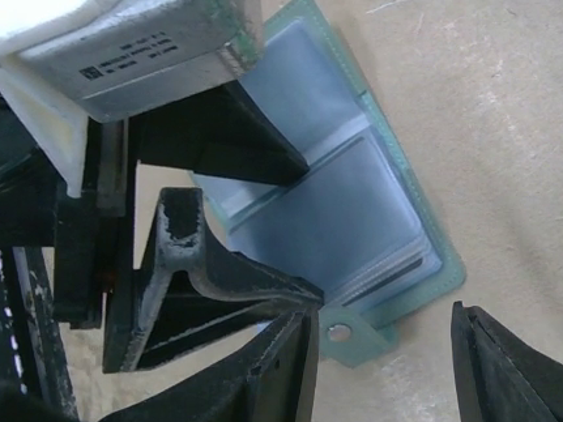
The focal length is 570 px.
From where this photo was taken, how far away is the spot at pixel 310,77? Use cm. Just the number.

28.2

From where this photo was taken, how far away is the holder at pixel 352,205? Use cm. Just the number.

26.5

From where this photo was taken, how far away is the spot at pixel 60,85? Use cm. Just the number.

13.2

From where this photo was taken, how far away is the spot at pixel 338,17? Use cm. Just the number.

29.2

